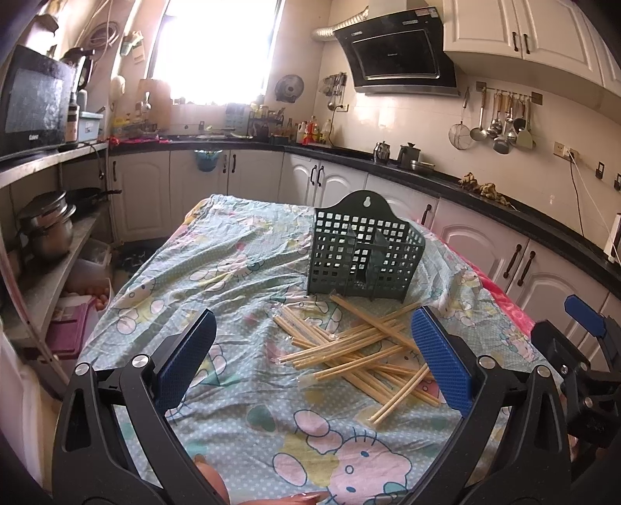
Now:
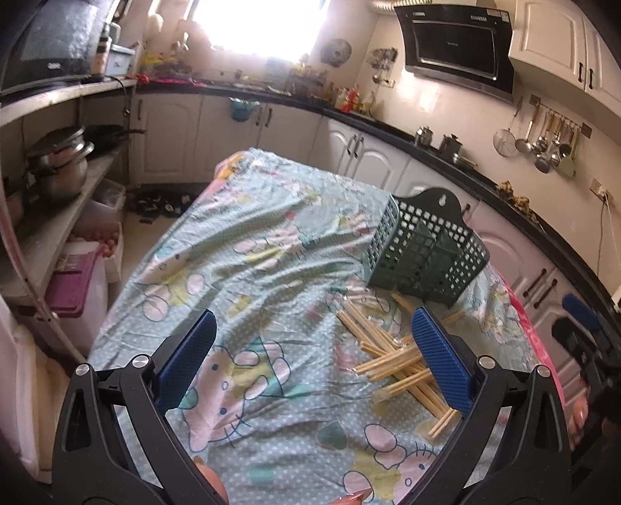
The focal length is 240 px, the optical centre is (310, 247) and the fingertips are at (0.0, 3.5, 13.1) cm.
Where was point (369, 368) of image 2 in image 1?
[293, 357]
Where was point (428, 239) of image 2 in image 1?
[361, 240]
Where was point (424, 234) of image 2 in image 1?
[355, 236]
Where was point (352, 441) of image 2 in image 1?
[281, 424]
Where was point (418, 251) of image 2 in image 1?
[353, 252]
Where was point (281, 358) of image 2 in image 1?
[220, 355]
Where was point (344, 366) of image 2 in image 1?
[276, 360]
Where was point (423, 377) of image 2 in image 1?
[359, 364]
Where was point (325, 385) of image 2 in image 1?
[252, 373]
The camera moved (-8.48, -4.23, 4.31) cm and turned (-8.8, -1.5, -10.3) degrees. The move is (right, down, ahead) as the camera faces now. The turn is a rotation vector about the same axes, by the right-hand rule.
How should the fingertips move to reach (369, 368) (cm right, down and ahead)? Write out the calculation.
Same point in image 1: (293, 357)
Lens distortion: too large to triangulate
Depth by eye ≈ 20.6 cm
Right of the camera ≈ 5.7 cm
Down from the camera ≈ 11.7 cm
From the fingertips = (right, down, depth) − fingertips = (5.7, 11.7, 20.6) − (0.0, 3.5, 13.1) = (5.7, 8.2, 7.5) cm
Is that point where the fingertips would close? no
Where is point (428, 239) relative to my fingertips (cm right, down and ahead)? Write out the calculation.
Same point in image 1: (361, 240)
Lens distortion: too large to triangulate
Depth by eye ≈ 29.1 cm
Right of the camera ≈ 15.7 cm
Down from the camera ≈ -1.0 cm
From the fingertips = (right, down, depth) − fingertips = (15.7, -1.0, 29.1) − (0.0, 3.5, 13.1) = (15.7, -4.5, 16.0) cm
Is that point where the fingertips would close? no
